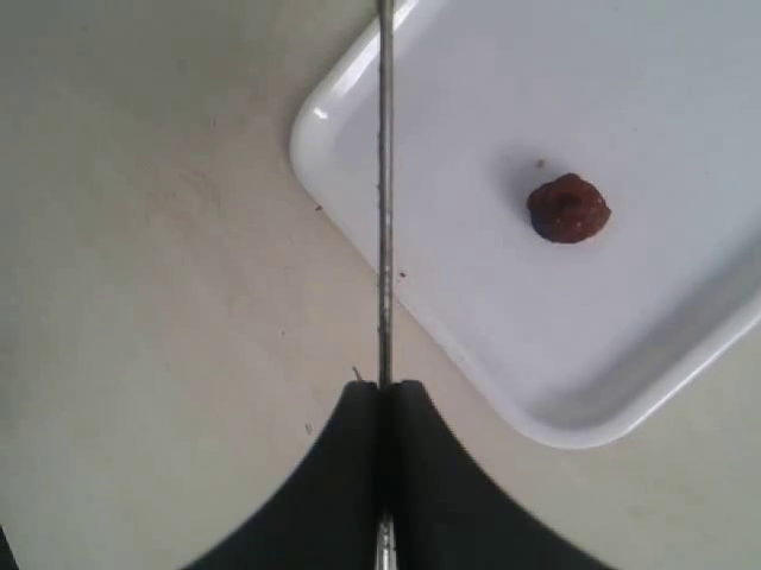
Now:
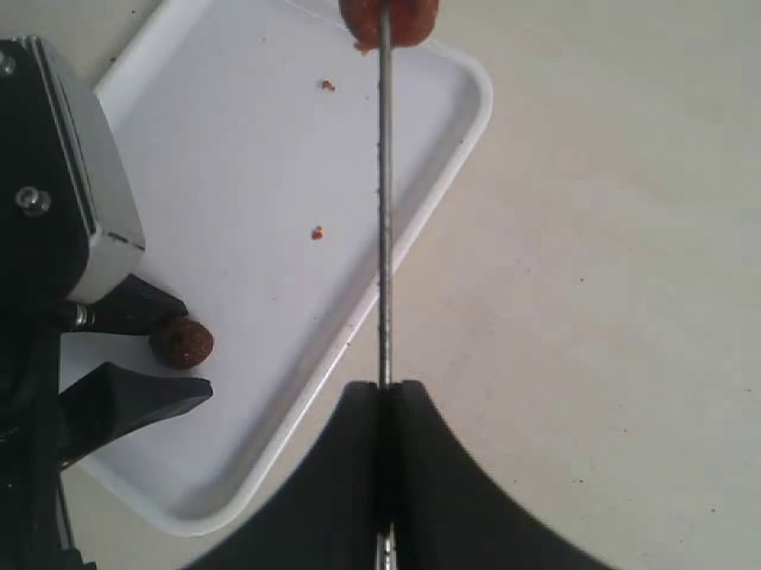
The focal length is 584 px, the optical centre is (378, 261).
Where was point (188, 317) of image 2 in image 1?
[575, 179]
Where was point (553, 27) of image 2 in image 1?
out of view
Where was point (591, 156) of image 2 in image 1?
out of view
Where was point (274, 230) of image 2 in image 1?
[722, 75]
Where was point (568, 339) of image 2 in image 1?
out of view
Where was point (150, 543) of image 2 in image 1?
[492, 433]
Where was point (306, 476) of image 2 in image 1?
on the gripper
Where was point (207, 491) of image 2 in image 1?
[575, 395]
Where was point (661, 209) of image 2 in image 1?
out of view
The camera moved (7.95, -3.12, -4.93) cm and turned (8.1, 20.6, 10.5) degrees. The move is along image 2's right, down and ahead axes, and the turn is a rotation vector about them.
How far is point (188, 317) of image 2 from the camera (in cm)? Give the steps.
Match in image 1: (575, 179)
Lens distortion: small
Corrected for the turn = (575, 179) rotated by (-8.1, -20.6, -10.5) degrees = (348, 251)
Disparity in x = 348 - 188 = 160 px
Pixels from centre = 348 - 378 = -30 px
Depth = (focal length · move right - pixels from centre · move ahead) / disparity = (584 · 7.95 - (-30) · (-4.93)) / 160 = (4642.8 - 147.9) / 160 = 4494.9 / 160 = 28.1 cm
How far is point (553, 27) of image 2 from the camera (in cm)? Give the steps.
Match in image 1: out of view, so can't triangulate
Depth ≈ 29.2 cm
